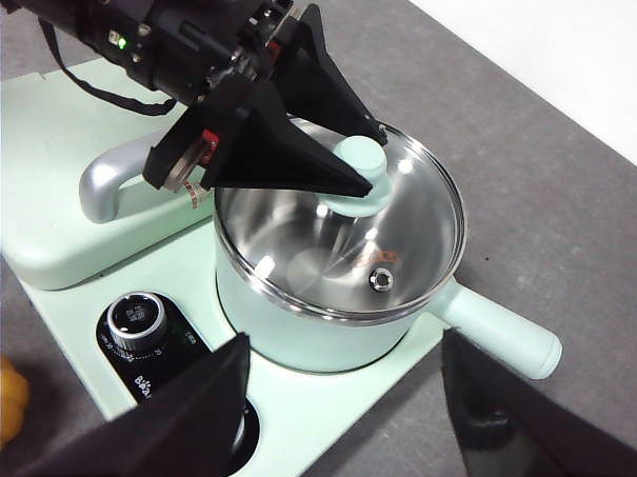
from the fingertips, is the lid at pixel (347, 229) under 40cm away
Return a boolean.
Answer:
True
